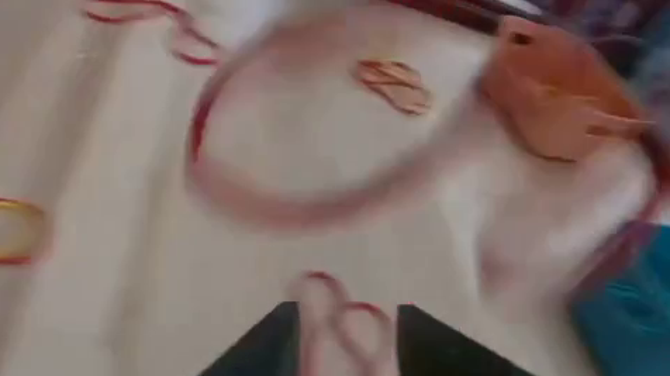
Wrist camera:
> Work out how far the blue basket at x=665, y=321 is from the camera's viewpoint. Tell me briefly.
23.7 cm or so.
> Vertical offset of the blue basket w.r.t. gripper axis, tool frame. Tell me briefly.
6.7 cm down.
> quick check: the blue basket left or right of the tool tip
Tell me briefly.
The answer is right.
